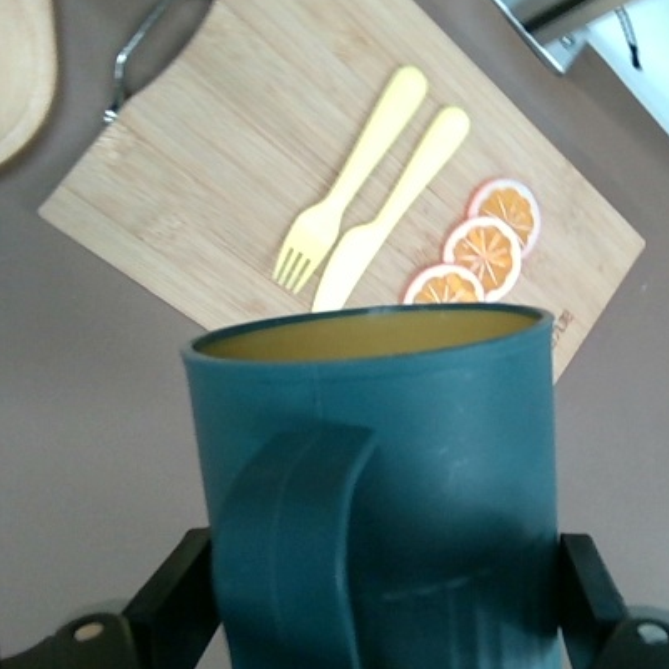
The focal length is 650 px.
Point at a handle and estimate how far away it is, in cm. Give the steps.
Pixel: (404, 92)
Endpoints: (336, 206), (418, 70)
Size in the image = sqrt((418 - 336)**2 + (206 - 70)**2) = 159 px
Physical size ~ 10.0 cm
Depth = focal length * physical size / size in the image = 650 * 10.0 / 159 = 40.9 cm
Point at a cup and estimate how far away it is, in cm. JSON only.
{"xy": [376, 441], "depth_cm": 10.9}
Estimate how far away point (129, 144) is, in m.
0.348
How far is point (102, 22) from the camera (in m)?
0.350
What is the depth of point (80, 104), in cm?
35.0
